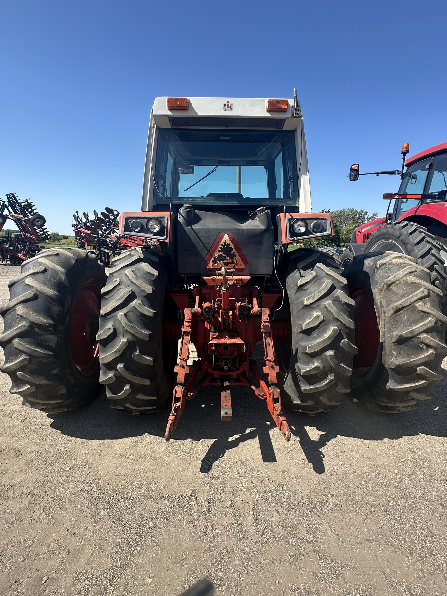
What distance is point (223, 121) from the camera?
3322 mm

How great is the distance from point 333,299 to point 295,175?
5.47 ft

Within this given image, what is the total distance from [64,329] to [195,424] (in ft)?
4.69

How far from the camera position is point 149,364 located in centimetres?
251

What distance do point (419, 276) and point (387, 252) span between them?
0.51 meters

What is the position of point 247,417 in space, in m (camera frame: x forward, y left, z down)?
(3.04, -0.23, 1.16)

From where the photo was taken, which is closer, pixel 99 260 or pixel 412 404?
pixel 412 404

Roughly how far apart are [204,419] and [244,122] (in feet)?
10.1

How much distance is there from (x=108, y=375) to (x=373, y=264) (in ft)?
8.43

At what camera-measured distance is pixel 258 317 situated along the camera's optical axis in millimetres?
2896

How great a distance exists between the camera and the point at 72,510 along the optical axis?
2.03 m

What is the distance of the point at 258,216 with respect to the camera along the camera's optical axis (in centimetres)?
317

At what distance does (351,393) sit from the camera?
3.14 meters

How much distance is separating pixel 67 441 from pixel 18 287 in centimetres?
137

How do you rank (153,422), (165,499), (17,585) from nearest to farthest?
(17,585)
(165,499)
(153,422)

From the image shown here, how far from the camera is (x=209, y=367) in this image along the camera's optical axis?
2904 mm

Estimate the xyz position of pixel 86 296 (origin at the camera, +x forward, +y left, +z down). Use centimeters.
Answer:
(324, 141, -1)

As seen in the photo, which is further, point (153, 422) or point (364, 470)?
point (153, 422)

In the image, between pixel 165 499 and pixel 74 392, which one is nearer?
pixel 165 499

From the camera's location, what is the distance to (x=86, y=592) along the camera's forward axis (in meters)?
1.56

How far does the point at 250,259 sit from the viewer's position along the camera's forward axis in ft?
10.0

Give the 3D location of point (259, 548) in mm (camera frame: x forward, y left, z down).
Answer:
(1782, -206, 1424)

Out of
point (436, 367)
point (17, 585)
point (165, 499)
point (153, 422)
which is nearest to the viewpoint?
point (17, 585)
